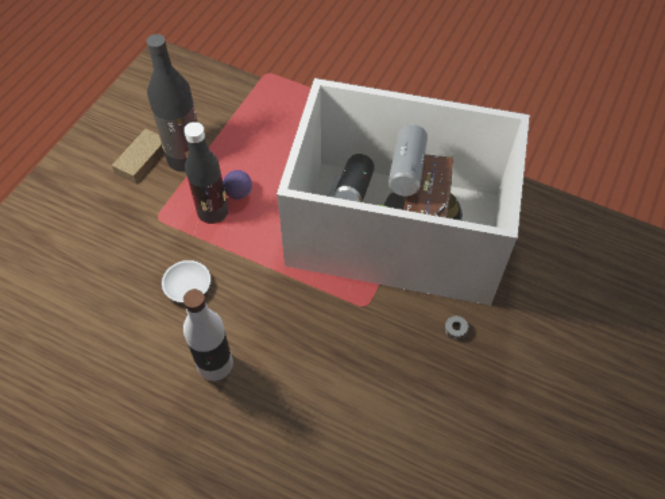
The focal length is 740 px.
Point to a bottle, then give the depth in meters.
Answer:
(207,337), 1.110 meters

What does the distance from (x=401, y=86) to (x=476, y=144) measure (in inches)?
45.55

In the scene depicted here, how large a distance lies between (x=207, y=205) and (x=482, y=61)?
148.1cm

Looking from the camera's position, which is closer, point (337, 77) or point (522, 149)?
point (522, 149)

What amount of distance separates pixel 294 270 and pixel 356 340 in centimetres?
17.9

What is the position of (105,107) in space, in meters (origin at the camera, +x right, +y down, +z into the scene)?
(-0.473, -0.297, 1.561)

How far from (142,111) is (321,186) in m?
0.424

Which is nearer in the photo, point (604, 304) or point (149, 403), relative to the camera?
point (149, 403)

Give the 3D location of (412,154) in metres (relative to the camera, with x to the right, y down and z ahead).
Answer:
(0.133, -0.159, 1.230)

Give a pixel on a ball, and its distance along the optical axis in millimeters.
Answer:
(238, 184), 1389 millimeters

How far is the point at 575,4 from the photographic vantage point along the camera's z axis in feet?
8.746

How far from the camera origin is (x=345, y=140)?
4.606ft

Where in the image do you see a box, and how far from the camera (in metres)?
[139,157], 1.453 metres

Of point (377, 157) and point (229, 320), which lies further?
point (377, 157)

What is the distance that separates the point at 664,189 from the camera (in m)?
2.212

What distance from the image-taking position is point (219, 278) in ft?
4.393

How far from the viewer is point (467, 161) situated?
4.511 ft

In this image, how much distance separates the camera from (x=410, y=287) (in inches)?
51.91

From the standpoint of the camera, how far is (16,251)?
4.491 ft

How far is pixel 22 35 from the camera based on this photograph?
8.369ft
